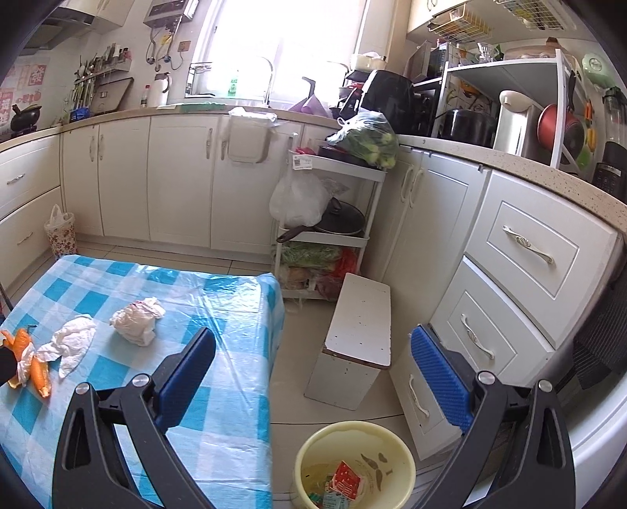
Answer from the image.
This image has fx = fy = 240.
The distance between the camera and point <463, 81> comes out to 73 cm.
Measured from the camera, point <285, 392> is 67 cm away.
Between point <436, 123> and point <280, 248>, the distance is 87 cm.
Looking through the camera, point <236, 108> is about 78 cm away.
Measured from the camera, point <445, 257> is 57 cm away.
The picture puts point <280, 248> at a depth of 93 cm.
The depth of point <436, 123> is 83 cm.
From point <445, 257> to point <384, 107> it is 78 cm.
